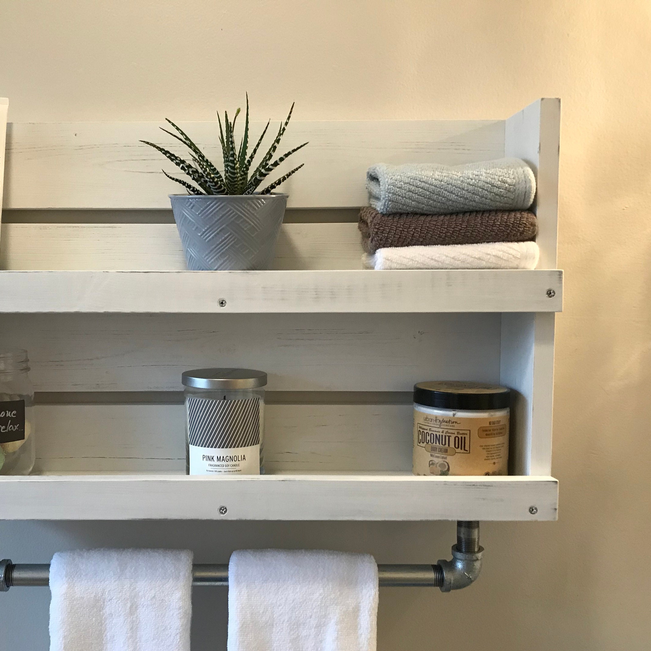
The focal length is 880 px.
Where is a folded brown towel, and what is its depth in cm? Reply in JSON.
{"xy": [444, 228], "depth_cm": 84.0}
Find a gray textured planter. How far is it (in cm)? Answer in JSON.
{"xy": [228, 229], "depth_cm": 84.5}
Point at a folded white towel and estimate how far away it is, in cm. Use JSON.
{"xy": [456, 256], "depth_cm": 83.8}
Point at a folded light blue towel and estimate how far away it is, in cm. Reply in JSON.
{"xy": [451, 187], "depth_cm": 83.2}
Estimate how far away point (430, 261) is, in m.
0.839
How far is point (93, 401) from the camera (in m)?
0.966
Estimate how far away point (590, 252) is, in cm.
96.5
